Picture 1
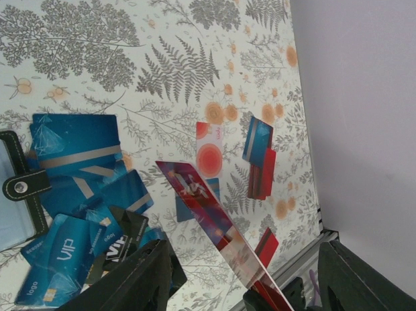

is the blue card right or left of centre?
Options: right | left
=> left
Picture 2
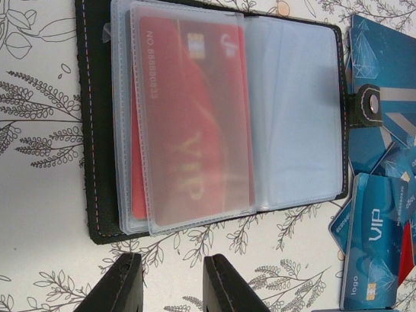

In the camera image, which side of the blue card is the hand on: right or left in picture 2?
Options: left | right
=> left
